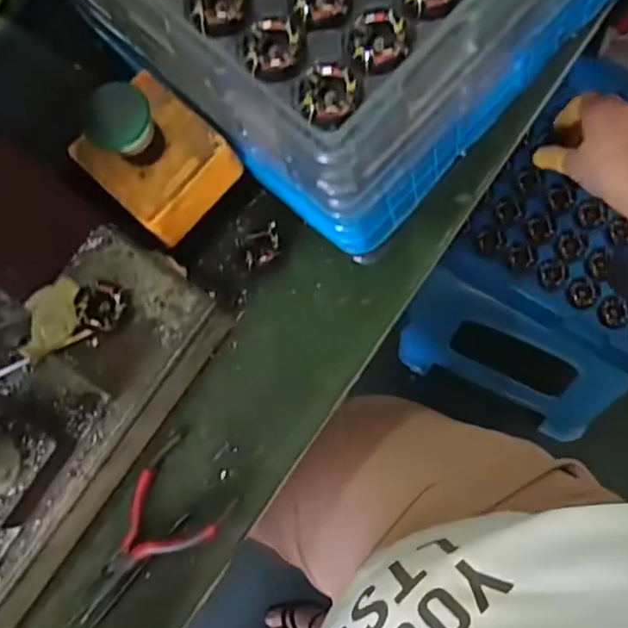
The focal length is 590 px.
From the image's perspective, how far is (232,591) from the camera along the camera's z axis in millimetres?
877

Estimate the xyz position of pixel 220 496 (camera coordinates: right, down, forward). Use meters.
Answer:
(-0.061, 0.122, 0.387)

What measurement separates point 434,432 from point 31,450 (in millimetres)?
333

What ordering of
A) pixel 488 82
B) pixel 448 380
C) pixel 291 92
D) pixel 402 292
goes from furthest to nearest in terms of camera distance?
pixel 448 380, pixel 402 292, pixel 488 82, pixel 291 92

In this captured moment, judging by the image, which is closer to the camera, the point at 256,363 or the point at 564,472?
the point at 256,363

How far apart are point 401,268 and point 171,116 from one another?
0.169 metres

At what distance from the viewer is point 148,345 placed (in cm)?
37.0

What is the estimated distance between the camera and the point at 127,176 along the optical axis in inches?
14.98

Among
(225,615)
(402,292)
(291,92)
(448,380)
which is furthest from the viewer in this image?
(448,380)

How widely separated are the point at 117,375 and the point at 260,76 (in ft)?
0.623

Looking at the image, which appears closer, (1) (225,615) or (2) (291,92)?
(2) (291,92)

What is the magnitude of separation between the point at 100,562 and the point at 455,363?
2.322 ft

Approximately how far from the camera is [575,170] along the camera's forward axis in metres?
0.515

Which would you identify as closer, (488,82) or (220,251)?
(488,82)

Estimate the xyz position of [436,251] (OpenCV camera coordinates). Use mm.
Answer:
(84, -41, 405)

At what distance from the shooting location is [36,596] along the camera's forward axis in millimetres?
393

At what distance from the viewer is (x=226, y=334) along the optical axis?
1.355 feet

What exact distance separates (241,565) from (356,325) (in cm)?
63.8

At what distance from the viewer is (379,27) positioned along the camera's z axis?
0.317m

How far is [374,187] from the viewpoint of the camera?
33.6 cm

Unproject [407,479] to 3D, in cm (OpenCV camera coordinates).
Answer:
(8.3, 14.6, 50.3)

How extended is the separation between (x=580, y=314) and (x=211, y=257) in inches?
15.58

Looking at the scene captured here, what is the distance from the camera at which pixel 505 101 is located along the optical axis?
1.291 feet
